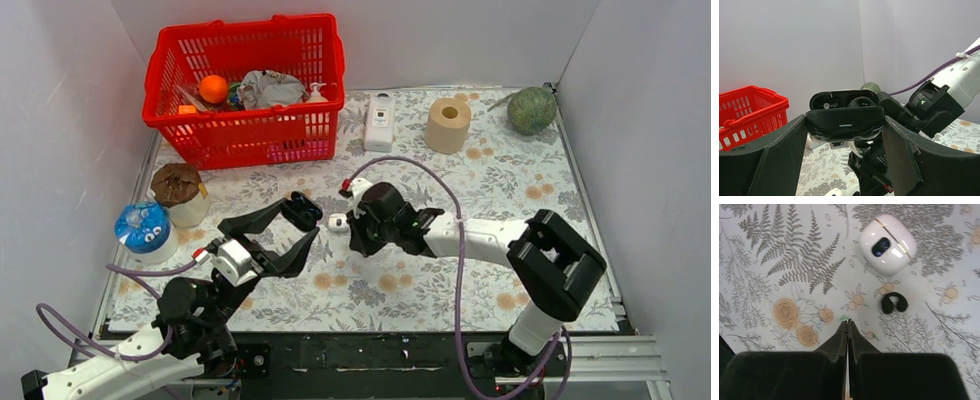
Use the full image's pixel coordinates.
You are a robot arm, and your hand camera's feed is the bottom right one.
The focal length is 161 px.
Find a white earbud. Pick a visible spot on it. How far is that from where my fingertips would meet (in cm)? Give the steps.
Where the fingertips would meet: pixel (848, 324), depth ≈ 14.9 cm
White earbud: pixel (888, 245), depth ≈ 14.5 cm
Ahead = object depth - fingertip depth = 14.5 - 14.9 = -0.4 cm
Right of the fingertips ≈ 3.6 cm
Down from the fingertips ≈ -7.2 cm
Straight-line distance = √(ahead² + right² + down²) = √((-0.4)² + 3.6² + (-7.2)²) = 8.1 cm
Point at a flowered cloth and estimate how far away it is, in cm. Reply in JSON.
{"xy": [837, 336], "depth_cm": 10.2}
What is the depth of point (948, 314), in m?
0.159
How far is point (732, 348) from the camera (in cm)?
24.2
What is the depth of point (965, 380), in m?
0.162
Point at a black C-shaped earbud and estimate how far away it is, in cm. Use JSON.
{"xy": [894, 303], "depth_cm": 17.2}
